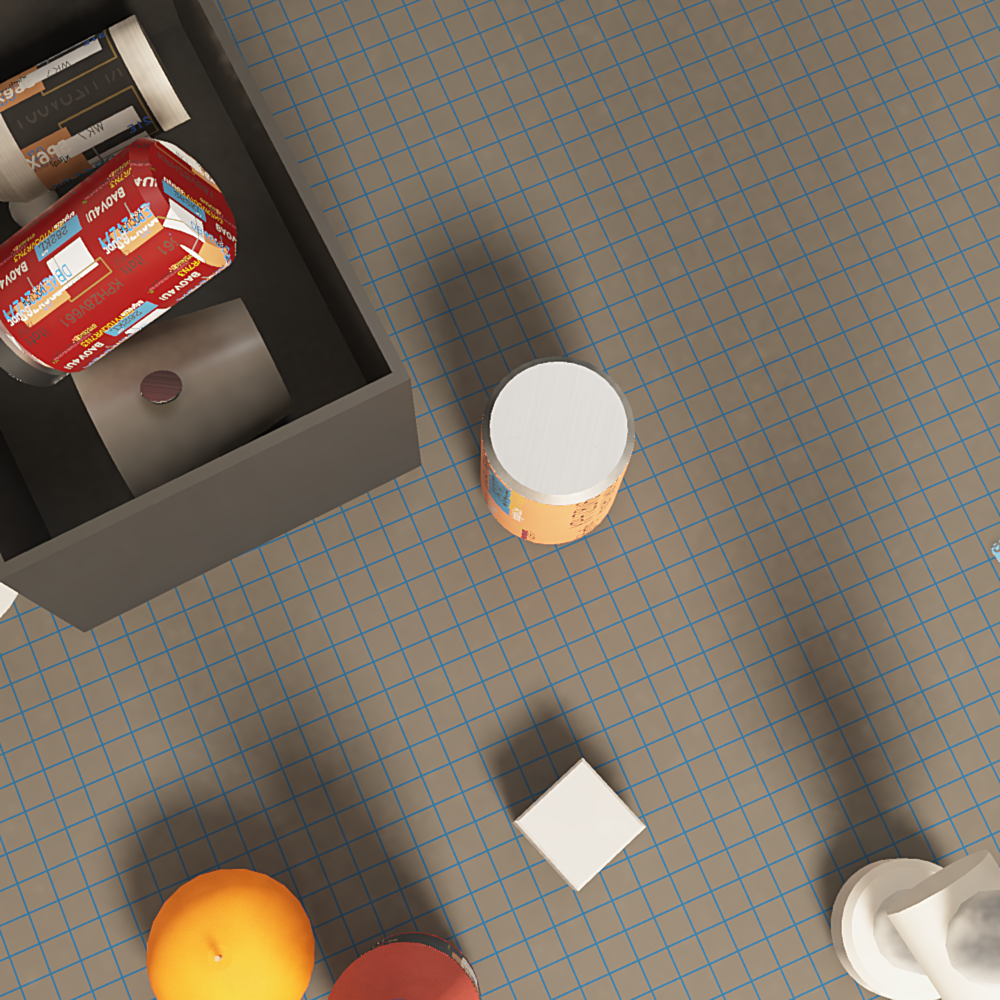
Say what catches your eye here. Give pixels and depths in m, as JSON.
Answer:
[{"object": "block", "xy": [579, 825], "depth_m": 0.845}, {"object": "coin", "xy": [161, 387], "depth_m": 0.838}]

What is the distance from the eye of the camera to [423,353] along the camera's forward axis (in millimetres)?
942

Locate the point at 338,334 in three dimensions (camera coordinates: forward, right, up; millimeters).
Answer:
(941, -89, 91)

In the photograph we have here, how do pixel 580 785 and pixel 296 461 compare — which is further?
pixel 580 785

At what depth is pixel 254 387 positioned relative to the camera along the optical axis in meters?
0.859

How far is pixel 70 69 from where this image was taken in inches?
34.53

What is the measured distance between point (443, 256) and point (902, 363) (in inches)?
10.28

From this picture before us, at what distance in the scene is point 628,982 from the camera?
0.874 meters

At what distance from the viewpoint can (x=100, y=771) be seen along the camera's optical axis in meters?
0.892

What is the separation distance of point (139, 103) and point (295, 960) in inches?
17.23

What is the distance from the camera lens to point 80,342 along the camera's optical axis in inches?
31.46

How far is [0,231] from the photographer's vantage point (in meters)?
0.950

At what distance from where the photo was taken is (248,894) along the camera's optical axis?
0.819 metres

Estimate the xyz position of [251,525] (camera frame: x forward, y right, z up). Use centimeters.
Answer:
(86.9, -12.6, -1.3)

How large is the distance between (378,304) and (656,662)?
0.249 m

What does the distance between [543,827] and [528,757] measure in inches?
2.33

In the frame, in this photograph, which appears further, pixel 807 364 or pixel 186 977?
pixel 807 364

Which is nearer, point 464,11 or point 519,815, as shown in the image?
point 519,815
